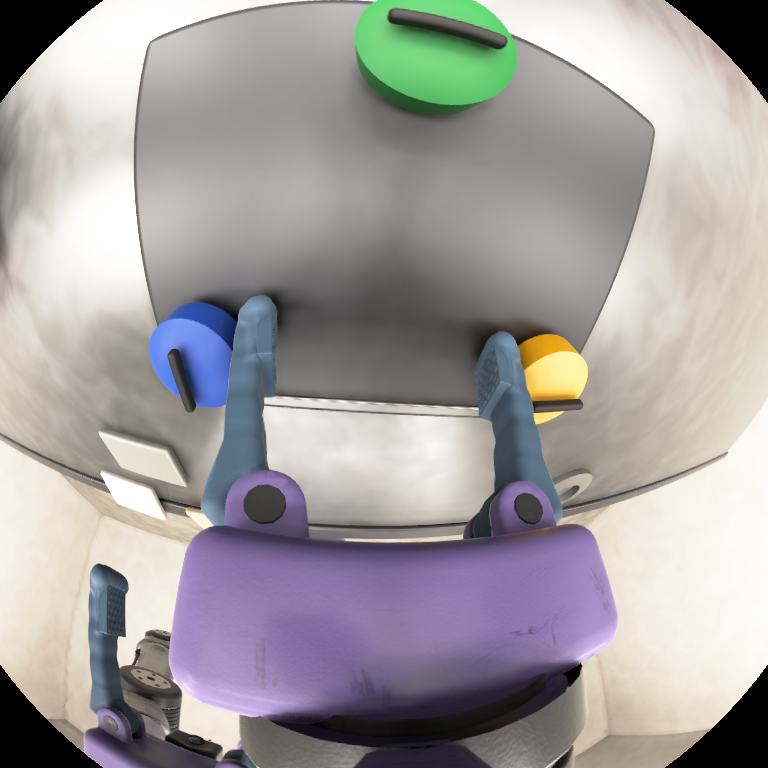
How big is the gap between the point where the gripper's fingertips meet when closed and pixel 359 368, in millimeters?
25

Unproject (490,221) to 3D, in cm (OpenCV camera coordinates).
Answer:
(4.5, -6.9, 10.3)

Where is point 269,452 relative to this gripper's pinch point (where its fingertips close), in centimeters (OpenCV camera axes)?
(-9.3, 7.9, 8.2)

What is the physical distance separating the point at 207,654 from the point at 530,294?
0.540 feet

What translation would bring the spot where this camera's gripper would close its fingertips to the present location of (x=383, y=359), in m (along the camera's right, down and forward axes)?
(0.000, 0.010, 0.013)

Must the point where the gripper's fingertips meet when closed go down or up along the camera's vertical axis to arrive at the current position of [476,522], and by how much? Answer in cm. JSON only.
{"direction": "down", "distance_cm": 6.3}

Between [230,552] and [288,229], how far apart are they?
0.370 feet

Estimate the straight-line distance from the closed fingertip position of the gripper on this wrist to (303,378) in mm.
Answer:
51

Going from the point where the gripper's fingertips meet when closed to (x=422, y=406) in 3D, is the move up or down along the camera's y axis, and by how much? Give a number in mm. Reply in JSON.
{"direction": "down", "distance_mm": 36}

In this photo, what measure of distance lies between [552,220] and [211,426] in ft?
0.84

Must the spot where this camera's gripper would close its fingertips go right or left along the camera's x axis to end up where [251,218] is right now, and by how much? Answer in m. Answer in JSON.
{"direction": "left", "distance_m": 0.055}

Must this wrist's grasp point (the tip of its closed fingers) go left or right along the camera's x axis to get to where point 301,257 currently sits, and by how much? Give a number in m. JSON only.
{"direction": "left", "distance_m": 0.035}

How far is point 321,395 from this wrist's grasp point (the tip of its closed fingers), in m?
0.05

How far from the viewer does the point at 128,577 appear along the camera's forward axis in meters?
2.27

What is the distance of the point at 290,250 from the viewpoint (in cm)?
10.8

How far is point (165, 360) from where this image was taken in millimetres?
102

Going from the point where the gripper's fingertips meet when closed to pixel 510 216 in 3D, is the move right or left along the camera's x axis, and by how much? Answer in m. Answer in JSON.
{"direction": "right", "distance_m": 0.055}

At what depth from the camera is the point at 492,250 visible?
11.2 centimetres

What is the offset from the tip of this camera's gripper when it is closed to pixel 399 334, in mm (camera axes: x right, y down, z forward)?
(8, -1, 4)

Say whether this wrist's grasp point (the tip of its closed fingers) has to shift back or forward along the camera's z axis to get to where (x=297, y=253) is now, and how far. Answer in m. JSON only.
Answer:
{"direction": "back", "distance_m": 0.025}
